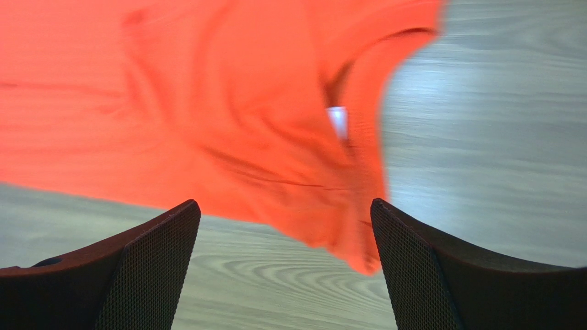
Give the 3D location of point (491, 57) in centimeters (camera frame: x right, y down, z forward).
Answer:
(14.2, -7.8, 21.2)

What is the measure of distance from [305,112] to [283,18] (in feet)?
0.245

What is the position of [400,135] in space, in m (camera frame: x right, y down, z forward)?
(0.084, -0.024, 0.236)

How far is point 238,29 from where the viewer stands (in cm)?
23.8

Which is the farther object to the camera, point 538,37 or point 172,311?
point 538,37

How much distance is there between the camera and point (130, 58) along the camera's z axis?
0.260 metres

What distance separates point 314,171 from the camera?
25.4 cm

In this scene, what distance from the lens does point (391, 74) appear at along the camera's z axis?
227 millimetres

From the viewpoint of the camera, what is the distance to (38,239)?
1.082 ft

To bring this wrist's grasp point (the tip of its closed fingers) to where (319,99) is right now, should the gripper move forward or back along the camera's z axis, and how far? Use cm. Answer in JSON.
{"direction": "forward", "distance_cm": 9.0}

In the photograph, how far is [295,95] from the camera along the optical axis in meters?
0.242

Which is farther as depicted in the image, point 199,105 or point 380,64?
point 199,105

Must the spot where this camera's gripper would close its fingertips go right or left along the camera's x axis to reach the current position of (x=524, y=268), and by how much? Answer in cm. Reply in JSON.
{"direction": "right", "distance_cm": 5.1}

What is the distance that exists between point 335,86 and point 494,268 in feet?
0.634

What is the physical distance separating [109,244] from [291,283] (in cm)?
22.1

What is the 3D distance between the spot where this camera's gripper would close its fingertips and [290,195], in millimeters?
115

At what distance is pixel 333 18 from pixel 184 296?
11.78 inches

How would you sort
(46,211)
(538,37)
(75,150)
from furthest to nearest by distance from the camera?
(46,211) → (75,150) → (538,37)

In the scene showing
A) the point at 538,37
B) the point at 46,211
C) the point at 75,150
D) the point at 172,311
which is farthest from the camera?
the point at 46,211

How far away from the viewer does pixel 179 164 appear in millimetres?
276

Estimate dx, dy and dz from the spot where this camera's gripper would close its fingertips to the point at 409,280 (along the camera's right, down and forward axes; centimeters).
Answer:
(4.4, 1.8, -4.9)

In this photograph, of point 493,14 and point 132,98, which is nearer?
point 493,14

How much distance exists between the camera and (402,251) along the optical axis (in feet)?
0.350

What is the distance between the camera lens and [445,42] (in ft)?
0.705

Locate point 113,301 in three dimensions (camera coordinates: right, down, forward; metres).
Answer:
(-0.049, 0.037, 0.080)

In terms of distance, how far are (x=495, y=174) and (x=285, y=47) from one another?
0.628 feet

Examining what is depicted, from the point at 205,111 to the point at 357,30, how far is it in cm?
14.0
